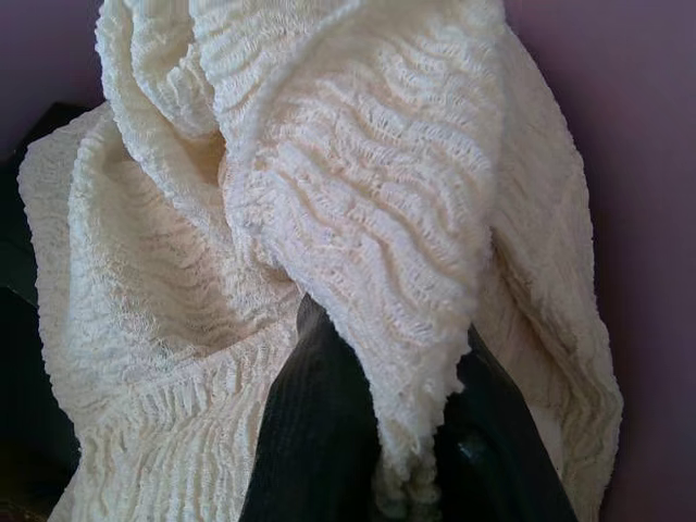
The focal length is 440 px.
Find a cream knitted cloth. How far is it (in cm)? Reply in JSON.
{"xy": [339, 151], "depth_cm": 6.7}
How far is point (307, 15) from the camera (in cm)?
7.1
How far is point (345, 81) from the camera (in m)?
0.07
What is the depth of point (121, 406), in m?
0.10
